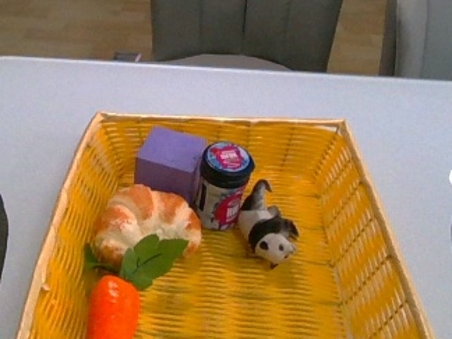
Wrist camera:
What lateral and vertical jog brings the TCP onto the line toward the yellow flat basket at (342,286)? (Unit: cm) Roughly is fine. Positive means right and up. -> [14, -32]
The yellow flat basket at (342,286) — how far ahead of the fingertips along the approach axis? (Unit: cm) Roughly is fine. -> 26
